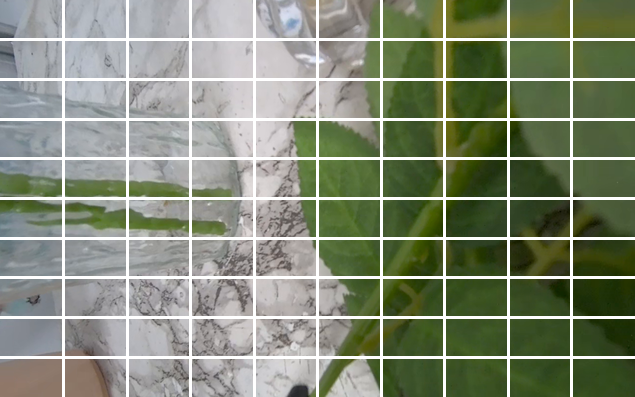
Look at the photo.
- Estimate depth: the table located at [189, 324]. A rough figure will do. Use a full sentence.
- The table located at [189, 324] lies at roughly 209 mm from the camera.
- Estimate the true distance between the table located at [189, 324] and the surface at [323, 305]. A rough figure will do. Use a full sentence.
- A string stretched from the table located at [189, 324] to the surface at [323, 305] would measure 113 mm.
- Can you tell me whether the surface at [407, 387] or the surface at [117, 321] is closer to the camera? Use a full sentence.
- Weighing the surface at [407, 387] against the surface at [117, 321] for camera distance, the nearer is the surface at [407, 387].
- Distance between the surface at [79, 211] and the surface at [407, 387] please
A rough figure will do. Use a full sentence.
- The 3D distance between the surface at [79, 211] and the surface at [407, 387] comes to 124 mm.
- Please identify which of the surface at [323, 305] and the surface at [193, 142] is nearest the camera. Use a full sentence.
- Weighing the surface at [323, 305] against the surface at [193, 142] for camera distance, the nearer is the surface at [323, 305].
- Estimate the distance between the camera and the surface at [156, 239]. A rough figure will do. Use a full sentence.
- The distance from the camera to the surface at [156, 239] is 148 mm.
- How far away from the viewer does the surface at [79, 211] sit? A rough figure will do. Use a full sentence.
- Along the camera's viewing axis, the surface at [79, 211] is 127 mm out.
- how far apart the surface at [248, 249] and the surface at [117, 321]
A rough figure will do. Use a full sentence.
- The surface at [248, 249] and the surface at [117, 321] are 186 mm apart.
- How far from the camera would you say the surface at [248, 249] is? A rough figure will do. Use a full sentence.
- Relative to the camera, the surface at [248, 249] sits at a depth of 168 mm.
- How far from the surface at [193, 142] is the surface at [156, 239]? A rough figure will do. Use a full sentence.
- The segment joining the surface at [156, 239] and the surface at [193, 142] has a length of 44 mm.
